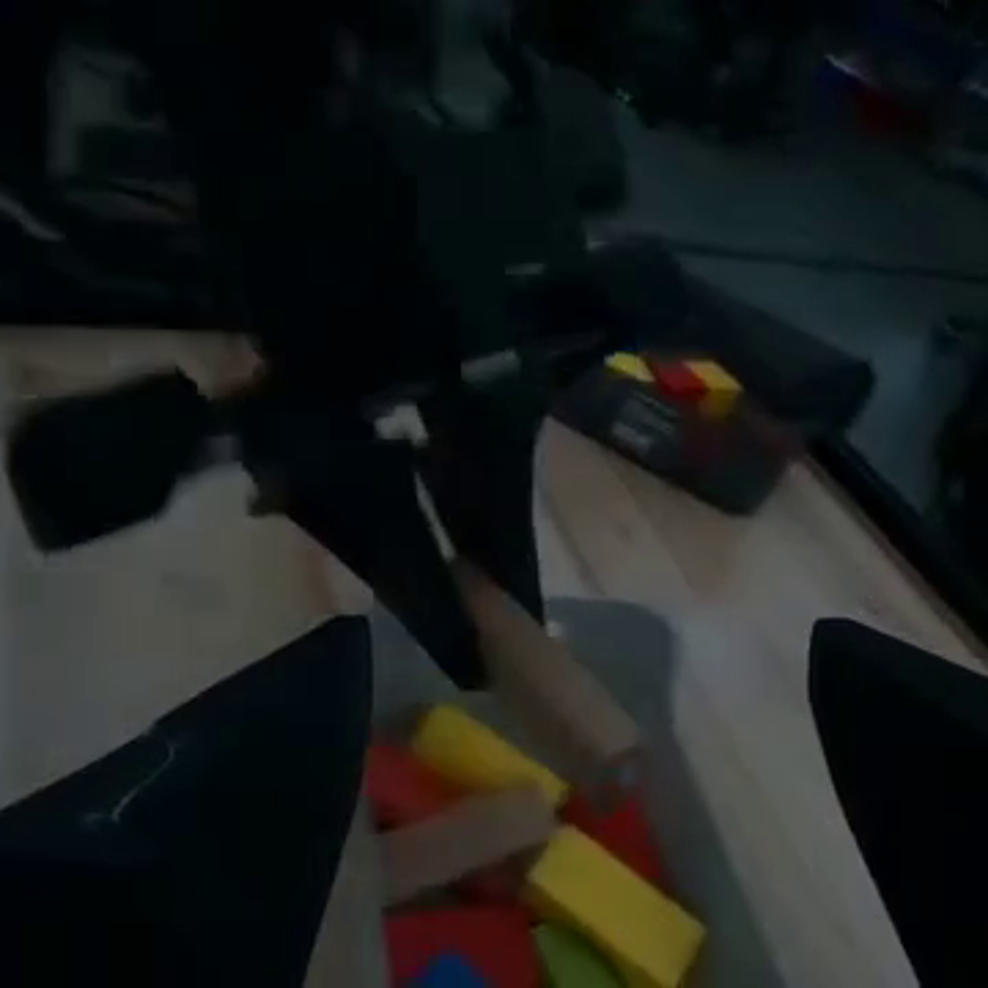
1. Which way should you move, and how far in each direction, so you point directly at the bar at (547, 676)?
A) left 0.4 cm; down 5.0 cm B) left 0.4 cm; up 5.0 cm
A)
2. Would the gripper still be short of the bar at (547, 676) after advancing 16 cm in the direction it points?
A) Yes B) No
B)
